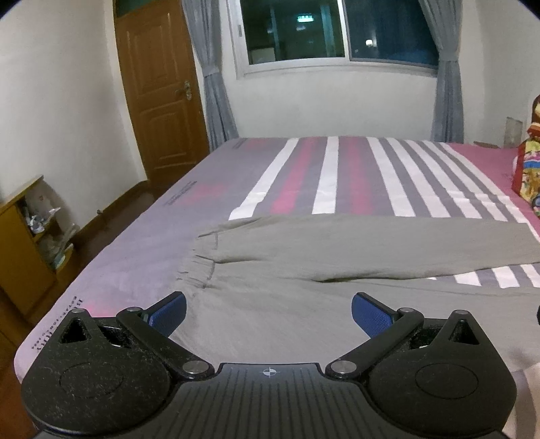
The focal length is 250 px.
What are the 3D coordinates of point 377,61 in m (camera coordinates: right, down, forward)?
(0.814, -1.314, 1.428)

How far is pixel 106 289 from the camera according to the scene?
0.457 meters

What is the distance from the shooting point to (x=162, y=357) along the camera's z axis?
6.4cm

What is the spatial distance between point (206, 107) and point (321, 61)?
3.123 ft

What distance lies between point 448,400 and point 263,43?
2.171 m

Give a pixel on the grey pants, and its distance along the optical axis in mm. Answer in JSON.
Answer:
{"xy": [337, 246], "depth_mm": 492}

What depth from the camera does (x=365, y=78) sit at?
1.504m

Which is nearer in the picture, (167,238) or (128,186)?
(167,238)

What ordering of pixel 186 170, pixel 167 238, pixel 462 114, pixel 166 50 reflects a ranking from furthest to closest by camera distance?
1. pixel 186 170
2. pixel 166 50
3. pixel 462 114
4. pixel 167 238

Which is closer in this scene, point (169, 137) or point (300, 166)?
point (300, 166)

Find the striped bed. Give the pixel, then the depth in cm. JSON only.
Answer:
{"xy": [323, 168], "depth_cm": 84.3}

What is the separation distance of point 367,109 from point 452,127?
0.699m

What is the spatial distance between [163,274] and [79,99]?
82.62 inches

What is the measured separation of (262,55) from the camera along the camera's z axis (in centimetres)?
160.9

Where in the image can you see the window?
(337, 30)

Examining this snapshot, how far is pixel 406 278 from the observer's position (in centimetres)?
39.5

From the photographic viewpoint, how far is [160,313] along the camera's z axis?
4.00 inches

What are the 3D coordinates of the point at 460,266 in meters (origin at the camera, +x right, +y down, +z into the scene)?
(0.376, 0.058, 0.389)

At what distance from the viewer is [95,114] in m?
1.662

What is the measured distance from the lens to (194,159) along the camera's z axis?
2.161 m
